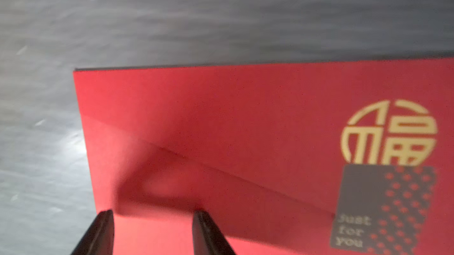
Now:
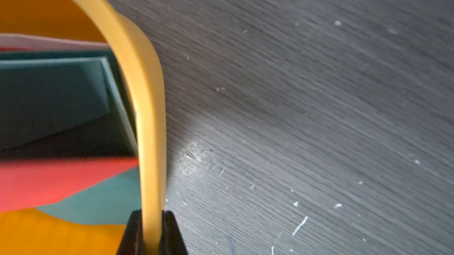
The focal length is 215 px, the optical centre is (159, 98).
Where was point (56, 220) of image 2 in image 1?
out of view
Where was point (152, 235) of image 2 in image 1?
moved
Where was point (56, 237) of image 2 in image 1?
out of view
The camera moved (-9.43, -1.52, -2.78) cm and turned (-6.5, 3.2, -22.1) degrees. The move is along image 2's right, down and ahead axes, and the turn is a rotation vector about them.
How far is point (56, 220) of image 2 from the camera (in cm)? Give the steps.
In image 1: out of view, so can't triangulate
Depth ≈ 16.5 cm
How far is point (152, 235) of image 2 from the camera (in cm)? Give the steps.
In image 1: it moved, so can't triangulate
Depth ≈ 7.1 cm
